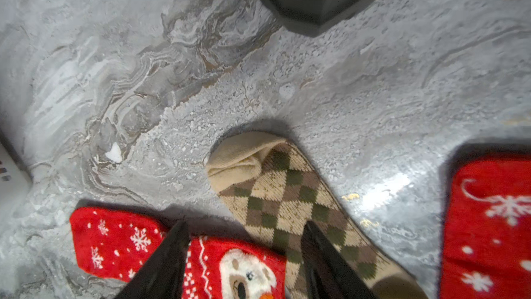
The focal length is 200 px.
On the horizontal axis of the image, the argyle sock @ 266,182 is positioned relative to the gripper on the right.
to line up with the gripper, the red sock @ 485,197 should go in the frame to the left.
